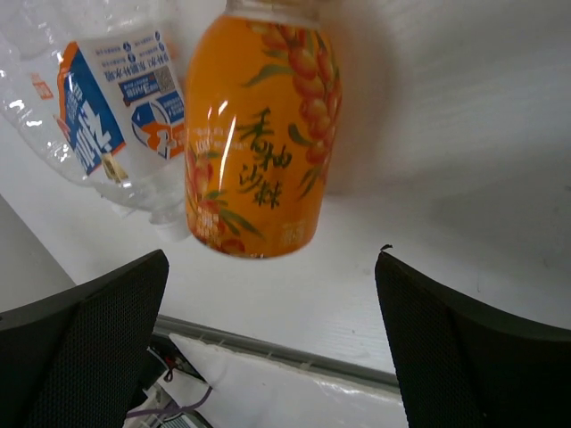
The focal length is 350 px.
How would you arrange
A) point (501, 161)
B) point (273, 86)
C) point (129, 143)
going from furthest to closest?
point (129, 143) → point (501, 161) → point (273, 86)

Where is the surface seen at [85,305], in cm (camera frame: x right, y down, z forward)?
(-5.2, 2.2, 9.0)

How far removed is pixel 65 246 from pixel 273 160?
63.4 cm

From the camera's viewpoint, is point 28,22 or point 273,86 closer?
point 273,86

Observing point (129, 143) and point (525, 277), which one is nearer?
point (525, 277)

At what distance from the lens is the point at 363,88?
15.1cm

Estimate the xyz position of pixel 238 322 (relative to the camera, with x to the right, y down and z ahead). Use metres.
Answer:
(-0.050, 0.110, 0.372)

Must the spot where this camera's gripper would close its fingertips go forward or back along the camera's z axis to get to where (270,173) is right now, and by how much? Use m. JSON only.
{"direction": "back", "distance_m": 0.021}

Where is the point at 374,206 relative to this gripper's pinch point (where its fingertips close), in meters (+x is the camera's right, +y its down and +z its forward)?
(0.053, -0.023, 0.034)

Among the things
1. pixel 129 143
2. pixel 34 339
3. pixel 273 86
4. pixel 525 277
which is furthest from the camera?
pixel 129 143

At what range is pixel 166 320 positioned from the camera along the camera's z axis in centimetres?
53.1

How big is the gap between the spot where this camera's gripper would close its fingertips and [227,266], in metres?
0.173

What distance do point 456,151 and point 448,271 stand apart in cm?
6.8

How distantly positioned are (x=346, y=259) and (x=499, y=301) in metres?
0.085

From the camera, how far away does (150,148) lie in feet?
0.636

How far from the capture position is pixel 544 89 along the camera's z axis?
11.6cm

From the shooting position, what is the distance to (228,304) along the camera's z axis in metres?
0.361

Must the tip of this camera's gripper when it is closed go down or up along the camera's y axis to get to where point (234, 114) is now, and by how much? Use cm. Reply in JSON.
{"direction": "up", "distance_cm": 5.2}

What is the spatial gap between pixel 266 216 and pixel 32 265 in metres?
0.858

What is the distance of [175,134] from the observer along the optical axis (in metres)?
0.204

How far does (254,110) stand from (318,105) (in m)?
0.023

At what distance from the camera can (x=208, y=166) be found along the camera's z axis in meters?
0.132

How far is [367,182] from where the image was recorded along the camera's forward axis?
178 mm

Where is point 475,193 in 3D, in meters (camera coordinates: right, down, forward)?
(0.081, -0.011, 0.149)

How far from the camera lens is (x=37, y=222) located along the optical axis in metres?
0.642

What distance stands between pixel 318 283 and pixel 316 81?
16.1cm

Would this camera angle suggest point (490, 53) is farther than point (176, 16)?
No
